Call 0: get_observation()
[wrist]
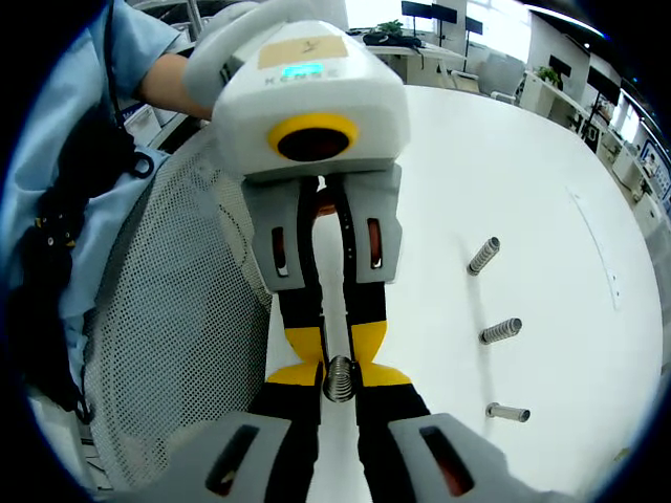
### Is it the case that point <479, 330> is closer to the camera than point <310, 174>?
no

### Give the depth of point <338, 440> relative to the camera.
about 158 mm

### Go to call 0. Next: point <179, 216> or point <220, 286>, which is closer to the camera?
point <179, 216>

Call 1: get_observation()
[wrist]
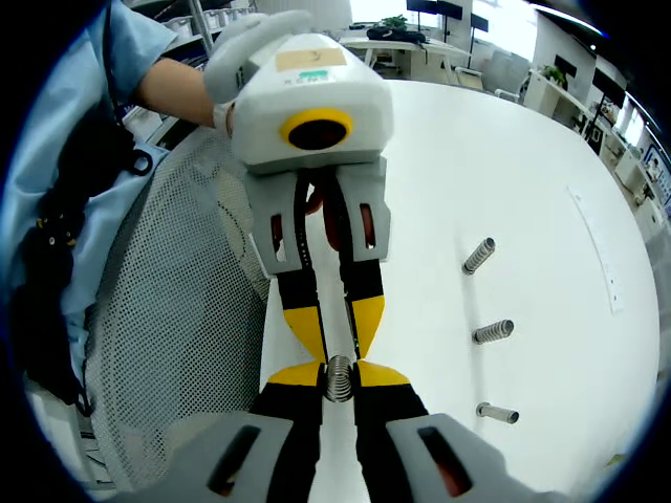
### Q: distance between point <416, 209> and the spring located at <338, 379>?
about 235 mm

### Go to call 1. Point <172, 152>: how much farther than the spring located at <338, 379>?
about 69 mm

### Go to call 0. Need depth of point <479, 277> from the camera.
about 219 mm

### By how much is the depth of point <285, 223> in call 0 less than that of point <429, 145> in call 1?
220 mm

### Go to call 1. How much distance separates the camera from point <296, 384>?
about 81 mm

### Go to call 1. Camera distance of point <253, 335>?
about 265 mm

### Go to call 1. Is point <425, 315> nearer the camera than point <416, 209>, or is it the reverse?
point <425, 315>

